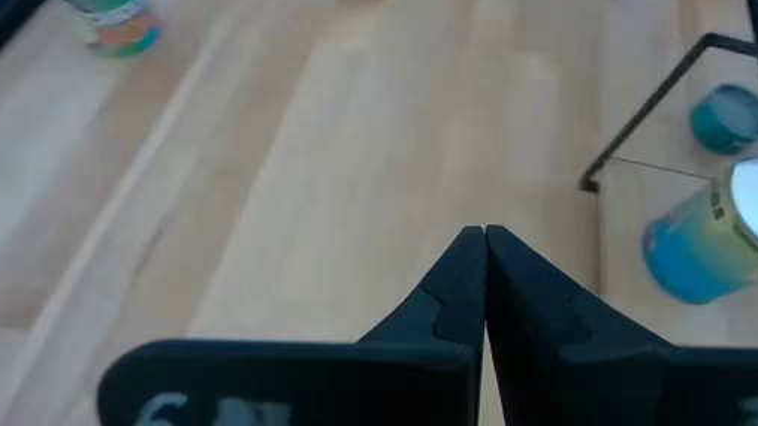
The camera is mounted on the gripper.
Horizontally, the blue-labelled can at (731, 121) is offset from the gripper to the right.
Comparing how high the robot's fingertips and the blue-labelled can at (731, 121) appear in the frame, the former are lower.
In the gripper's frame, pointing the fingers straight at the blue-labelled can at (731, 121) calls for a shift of 26.8 centimetres right and 6.4 centimetres down.
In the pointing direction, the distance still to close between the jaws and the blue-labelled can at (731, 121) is 34.3 centimetres.
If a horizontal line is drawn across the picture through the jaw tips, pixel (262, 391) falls below it.
